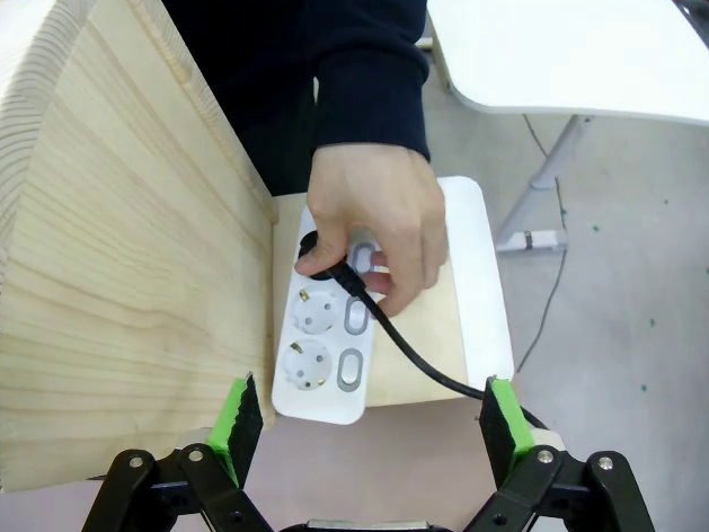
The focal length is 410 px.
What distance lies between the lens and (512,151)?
4.814 feet

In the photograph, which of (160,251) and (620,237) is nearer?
(160,251)

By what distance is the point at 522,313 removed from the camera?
127.8 cm

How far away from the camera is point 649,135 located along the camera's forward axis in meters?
1.468

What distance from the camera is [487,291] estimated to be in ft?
1.121

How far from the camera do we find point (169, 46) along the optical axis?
0.540 ft

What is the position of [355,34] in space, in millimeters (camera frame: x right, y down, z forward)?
(1, -151, 237)

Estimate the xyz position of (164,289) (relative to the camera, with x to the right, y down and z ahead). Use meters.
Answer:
(-0.086, 0.010, 0.170)

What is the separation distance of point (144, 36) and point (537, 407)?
53.73 inches

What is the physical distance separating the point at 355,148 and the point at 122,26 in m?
0.152

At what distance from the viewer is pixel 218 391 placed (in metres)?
0.221

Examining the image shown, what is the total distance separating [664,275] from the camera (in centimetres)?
126.9

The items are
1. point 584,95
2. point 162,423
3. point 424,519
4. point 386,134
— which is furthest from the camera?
point 584,95

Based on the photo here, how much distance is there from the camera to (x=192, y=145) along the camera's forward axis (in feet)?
0.669

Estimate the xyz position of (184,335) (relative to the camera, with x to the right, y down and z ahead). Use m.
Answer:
(-0.084, 0.034, 0.188)

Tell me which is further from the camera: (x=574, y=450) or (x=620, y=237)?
(x=620, y=237)

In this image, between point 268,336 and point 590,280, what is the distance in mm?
1314

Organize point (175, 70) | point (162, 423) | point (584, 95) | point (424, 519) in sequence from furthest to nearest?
point (584, 95)
point (424, 519)
point (175, 70)
point (162, 423)

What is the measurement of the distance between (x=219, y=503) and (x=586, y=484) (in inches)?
3.37

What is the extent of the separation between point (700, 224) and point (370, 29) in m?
1.855

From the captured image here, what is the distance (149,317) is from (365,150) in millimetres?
156

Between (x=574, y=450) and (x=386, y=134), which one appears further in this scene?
(x=574, y=450)

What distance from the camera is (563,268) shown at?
131.1 centimetres
